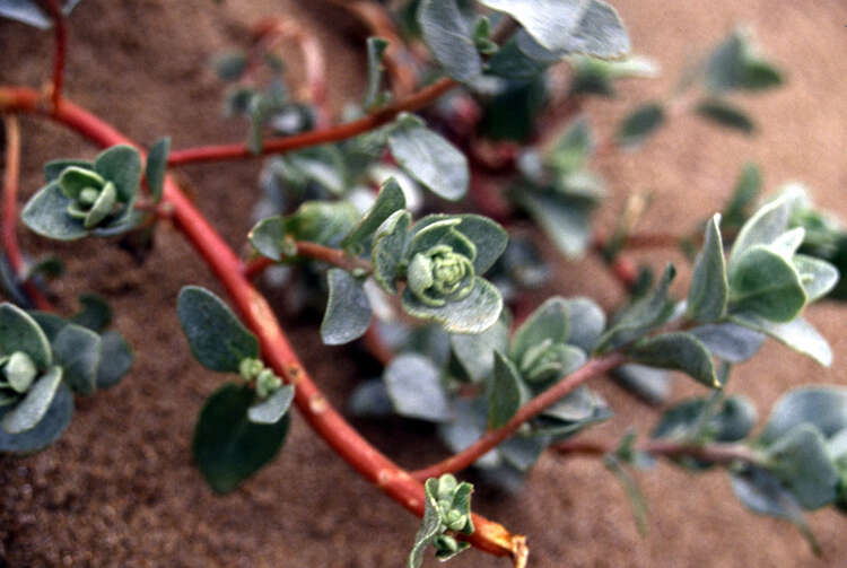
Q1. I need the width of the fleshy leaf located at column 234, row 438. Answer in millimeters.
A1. ~18 millimeters.

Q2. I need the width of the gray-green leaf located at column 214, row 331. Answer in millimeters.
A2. ~11 millimeters.

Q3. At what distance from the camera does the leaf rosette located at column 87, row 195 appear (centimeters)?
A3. ~22.0 centimeters.

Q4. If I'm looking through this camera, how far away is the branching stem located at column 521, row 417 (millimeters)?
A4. ~222 millimeters.

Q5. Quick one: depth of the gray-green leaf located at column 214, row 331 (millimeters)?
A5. ~220 millimeters.

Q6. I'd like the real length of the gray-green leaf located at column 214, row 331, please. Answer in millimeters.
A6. ~18 millimeters.

